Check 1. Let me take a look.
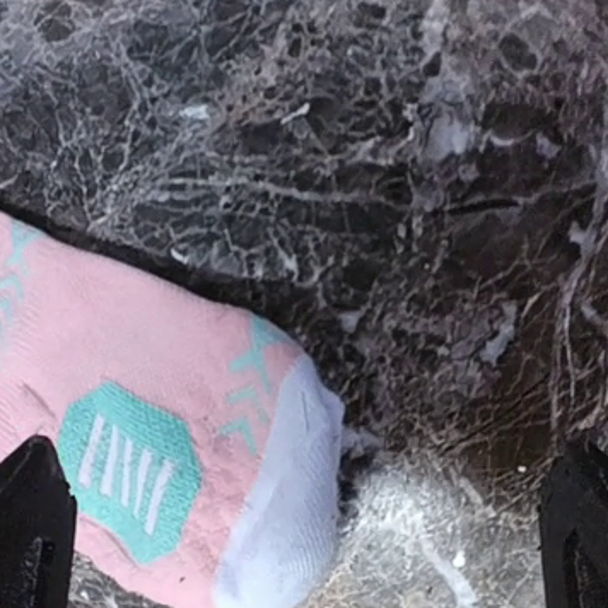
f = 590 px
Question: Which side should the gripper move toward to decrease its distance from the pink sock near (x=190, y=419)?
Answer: Left.

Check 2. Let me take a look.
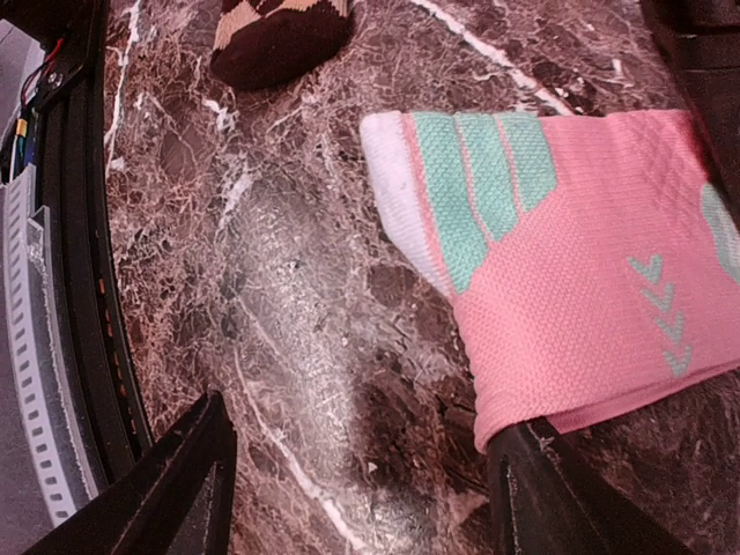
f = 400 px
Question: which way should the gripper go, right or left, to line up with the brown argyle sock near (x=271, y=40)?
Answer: Left.

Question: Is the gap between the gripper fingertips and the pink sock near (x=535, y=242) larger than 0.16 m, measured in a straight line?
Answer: No.

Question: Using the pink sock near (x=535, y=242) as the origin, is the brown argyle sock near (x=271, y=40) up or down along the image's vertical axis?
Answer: Up.

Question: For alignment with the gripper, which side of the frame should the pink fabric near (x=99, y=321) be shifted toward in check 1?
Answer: Right.

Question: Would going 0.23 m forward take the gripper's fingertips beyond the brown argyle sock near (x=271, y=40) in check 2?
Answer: Yes.

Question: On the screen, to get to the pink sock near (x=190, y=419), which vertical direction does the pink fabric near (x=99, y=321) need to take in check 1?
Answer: Down.

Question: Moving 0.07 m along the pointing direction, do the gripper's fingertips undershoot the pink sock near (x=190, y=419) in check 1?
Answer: No.

